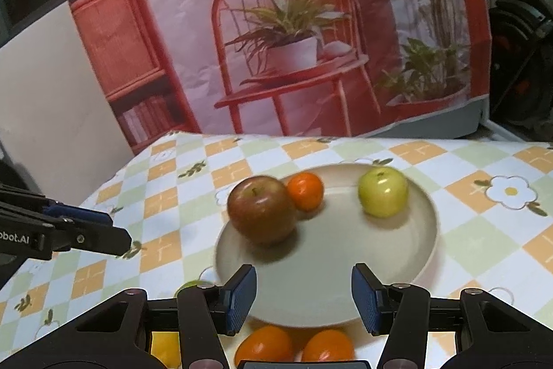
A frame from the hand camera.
Query: How wide does the hand have to open to take the green apple @ 381,186? (Unit: m) Answer in a sentence.
Result: The real width of the green apple @ 381,186 is roughly 0.045 m.
Query: Say the depth of the small orange @ 305,186. (Unit: m) Answer in a sentence.
Result: The scene depth at the small orange @ 305,186 is 0.323 m.
